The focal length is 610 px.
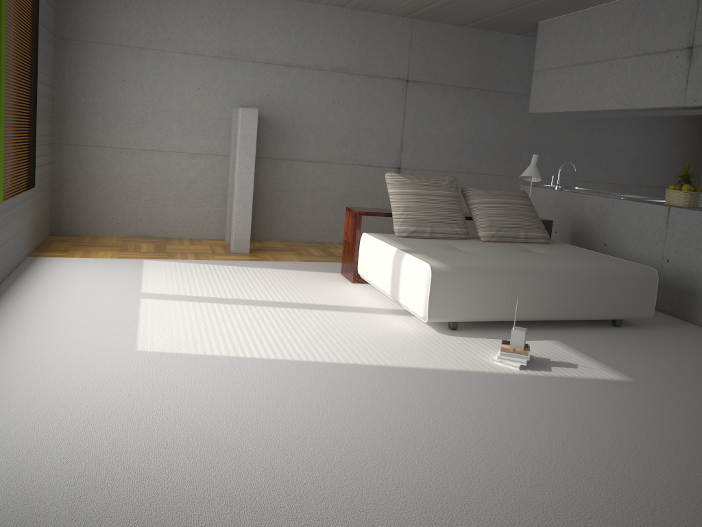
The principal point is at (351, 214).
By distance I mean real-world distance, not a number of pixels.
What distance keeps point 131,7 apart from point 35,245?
3003 millimetres

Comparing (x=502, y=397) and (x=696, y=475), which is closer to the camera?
(x=696, y=475)

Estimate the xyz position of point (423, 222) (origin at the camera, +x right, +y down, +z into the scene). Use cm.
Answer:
(69, 7, 578)

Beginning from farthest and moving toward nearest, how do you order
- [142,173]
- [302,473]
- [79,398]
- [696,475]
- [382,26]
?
[382,26]
[142,173]
[79,398]
[696,475]
[302,473]

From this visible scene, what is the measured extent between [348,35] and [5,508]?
698cm

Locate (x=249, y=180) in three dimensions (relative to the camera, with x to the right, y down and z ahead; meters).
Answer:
(-1.17, -0.40, 6.98)

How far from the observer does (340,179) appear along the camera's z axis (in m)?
8.31

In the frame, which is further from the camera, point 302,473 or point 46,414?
point 46,414

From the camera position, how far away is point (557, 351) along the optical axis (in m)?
4.35

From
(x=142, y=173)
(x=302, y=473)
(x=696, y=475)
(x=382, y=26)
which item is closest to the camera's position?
(x=302, y=473)

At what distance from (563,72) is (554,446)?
18.3 feet

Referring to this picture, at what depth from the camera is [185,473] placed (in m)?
2.40

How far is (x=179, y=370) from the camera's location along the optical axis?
11.3ft

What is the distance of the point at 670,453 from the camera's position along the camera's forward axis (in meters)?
2.91

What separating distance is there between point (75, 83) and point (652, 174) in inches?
343

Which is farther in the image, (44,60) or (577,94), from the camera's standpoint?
(577,94)

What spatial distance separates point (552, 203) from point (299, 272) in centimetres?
333

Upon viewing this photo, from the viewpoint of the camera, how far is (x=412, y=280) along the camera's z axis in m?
4.70

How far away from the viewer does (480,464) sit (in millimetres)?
2664

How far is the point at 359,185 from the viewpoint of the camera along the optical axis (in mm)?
8411

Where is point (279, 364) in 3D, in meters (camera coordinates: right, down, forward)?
(-0.43, 0.90, 3.66)

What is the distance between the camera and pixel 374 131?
8.38 metres

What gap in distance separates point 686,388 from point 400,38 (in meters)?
5.87
